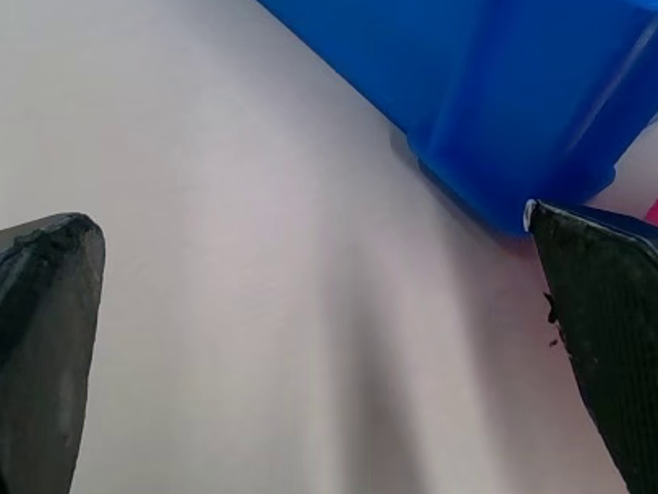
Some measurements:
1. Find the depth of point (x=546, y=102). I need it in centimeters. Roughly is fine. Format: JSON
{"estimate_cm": 15}
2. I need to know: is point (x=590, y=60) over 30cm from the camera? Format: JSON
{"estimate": false}
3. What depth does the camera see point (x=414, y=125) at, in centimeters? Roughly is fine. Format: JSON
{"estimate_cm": 20}
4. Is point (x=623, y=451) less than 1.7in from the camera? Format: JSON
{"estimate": false}
